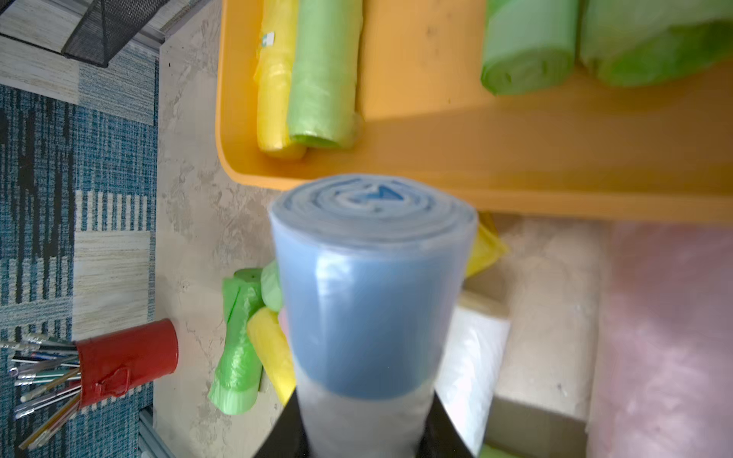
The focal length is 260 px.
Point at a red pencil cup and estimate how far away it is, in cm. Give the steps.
Position in the image: (126, 358)
Edge pixels: (118, 331), (132, 387)
Span in the image = √((132 - 118)² + (387 - 331)²) = 58 px
Real span ≈ 8.6 cm
Depth = focal length × real span / span in the image = 260 × 8.6 / 58 = 38.6 cm
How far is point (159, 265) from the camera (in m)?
0.496
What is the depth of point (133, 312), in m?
0.542
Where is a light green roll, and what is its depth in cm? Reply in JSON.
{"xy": [647, 42], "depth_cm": 10.4}
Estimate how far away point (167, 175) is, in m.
0.476
